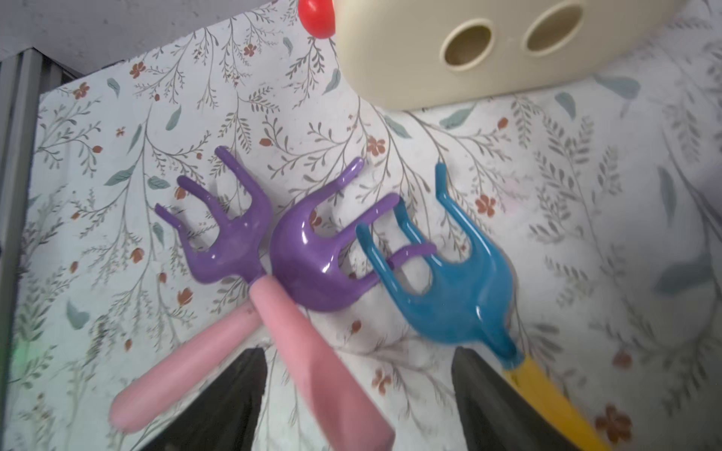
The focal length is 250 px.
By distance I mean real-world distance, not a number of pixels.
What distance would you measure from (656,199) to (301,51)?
29.3cm

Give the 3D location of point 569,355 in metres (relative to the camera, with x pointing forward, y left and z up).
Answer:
(0.148, -0.124, -0.074)

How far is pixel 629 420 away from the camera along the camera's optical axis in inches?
5.38

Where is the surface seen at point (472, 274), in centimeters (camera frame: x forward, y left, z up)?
(15.8, -7.2, -3.1)

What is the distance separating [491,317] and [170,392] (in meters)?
0.192

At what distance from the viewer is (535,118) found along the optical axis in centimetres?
18.9

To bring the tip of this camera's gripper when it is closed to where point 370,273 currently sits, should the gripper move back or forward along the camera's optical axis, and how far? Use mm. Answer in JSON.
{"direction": "forward", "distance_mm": 75}

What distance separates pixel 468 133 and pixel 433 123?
0.028 metres

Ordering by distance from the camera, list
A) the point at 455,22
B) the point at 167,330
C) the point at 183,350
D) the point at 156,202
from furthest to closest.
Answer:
the point at 156,202 > the point at 167,330 > the point at 183,350 > the point at 455,22

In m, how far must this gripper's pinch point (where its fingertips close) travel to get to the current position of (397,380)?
0.077

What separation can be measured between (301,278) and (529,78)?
20.3cm

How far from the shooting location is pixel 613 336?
0.148m

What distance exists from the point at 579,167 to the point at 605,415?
141 millimetres

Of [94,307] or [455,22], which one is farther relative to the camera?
[94,307]

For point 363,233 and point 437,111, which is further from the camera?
point 437,111

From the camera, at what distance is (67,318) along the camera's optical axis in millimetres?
195

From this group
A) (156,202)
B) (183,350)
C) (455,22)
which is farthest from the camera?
(156,202)

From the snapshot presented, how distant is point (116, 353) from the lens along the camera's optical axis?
18.3cm

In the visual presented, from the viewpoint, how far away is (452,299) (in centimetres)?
15.5

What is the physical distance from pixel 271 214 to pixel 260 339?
8.3 cm

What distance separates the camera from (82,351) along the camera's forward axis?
186mm

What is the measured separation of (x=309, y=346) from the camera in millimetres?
129

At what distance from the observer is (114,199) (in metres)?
0.220

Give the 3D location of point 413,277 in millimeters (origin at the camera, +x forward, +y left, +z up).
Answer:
(170, -37, -36)

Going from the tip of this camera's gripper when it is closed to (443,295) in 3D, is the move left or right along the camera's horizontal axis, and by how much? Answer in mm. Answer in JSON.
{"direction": "right", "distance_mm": 53}

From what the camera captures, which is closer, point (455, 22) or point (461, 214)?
point (455, 22)

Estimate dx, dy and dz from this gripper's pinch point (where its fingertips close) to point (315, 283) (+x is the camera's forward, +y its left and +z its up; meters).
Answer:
(0.068, 0.028, 0.013)
